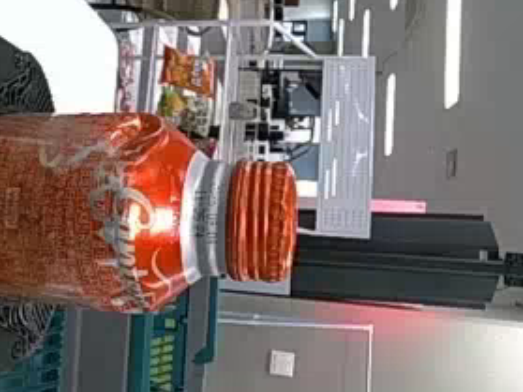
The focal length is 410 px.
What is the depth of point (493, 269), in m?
1.34
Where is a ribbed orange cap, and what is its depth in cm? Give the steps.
Pixel: (261, 203)
Opposite edges: (227, 221), (297, 221)
Span in pixels = 297 - 227 = 70 px
Actual span ≈ 2.3 cm
Depth = focal length × actual span / span in pixels = 410 × 2.3 / 70 = 13.5 cm
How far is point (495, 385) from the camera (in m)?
1.97
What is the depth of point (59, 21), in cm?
58.8
